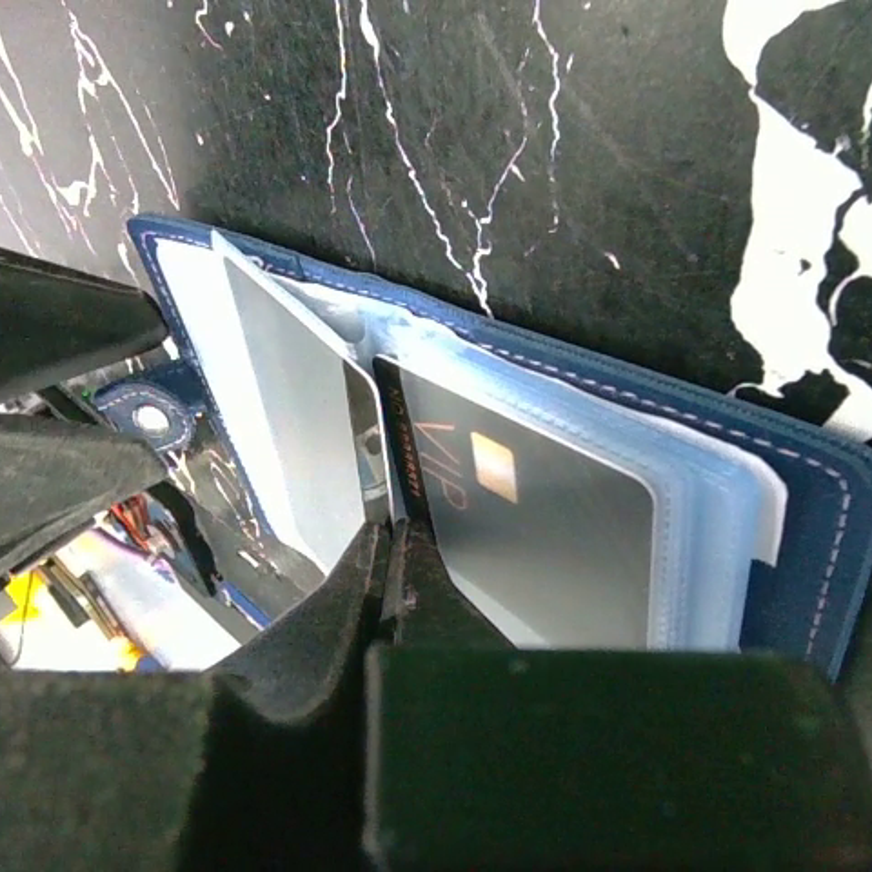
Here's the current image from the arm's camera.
<question>Current distance from fingertips to the black credit card near 540,516 in centimeters? Just the number.</question>
<answer>3.5</answer>
<question>Looking at the image, how far left or right of the fingertips is the card holder near 807,585 in centimeters? Just the number. Positive means right.</question>
<answer>+5.5</answer>
